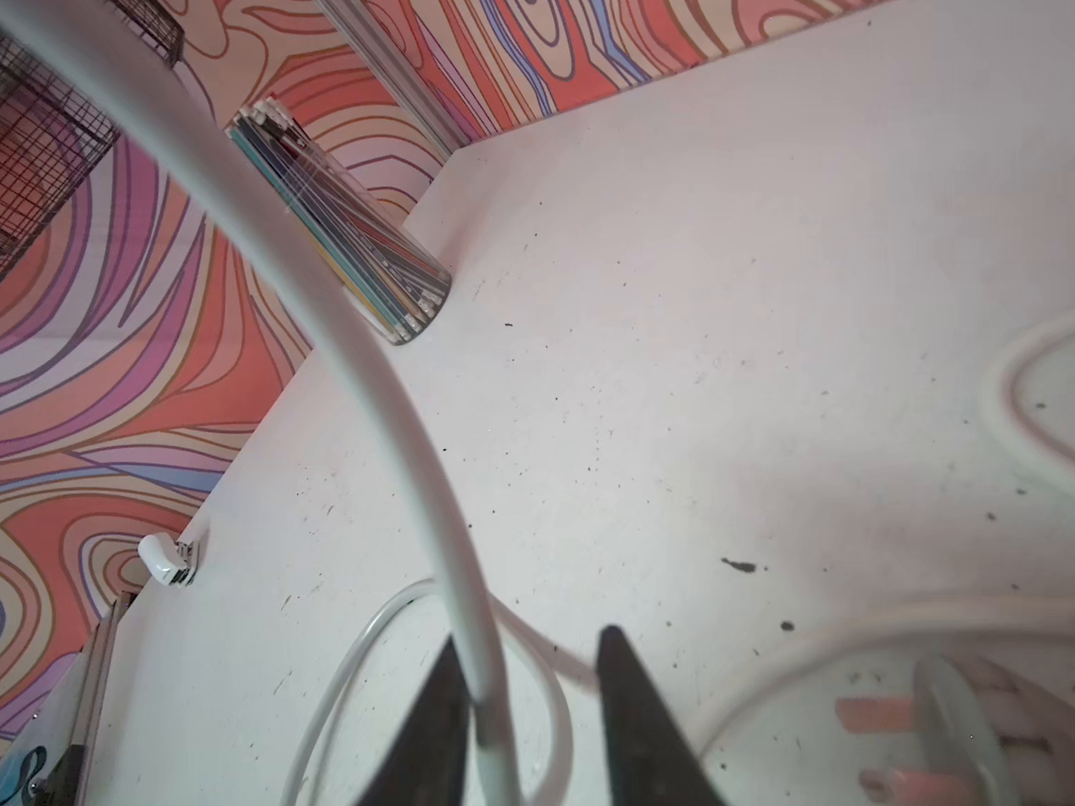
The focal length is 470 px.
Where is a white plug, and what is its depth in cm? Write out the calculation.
Pixel: (171, 557)
Opposite edges: (166, 533), (166, 585)
Apparent size = 585 - 533 = 52 px
Physical size: about 4.8 cm
Depth = focal length * physical size / apparent size = 470 * 4.8 / 52 = 43.4 cm
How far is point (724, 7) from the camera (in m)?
0.348
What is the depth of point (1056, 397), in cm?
13.0
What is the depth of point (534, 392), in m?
0.276
